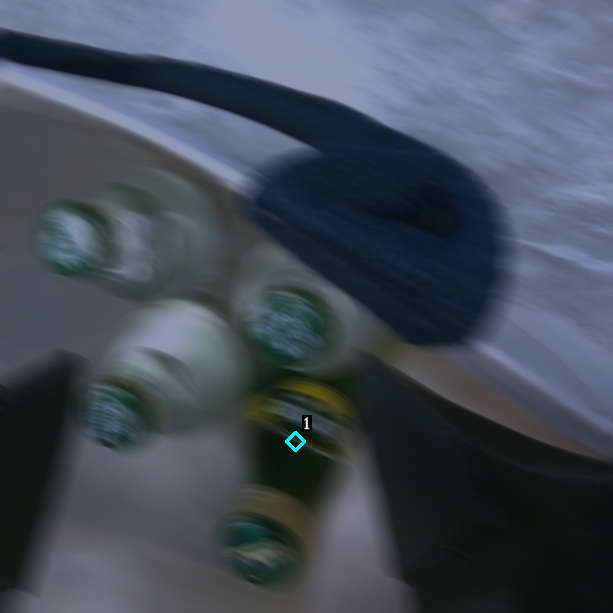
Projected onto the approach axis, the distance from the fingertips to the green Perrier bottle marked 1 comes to 0.006 meters.
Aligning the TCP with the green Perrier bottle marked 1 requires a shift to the right.
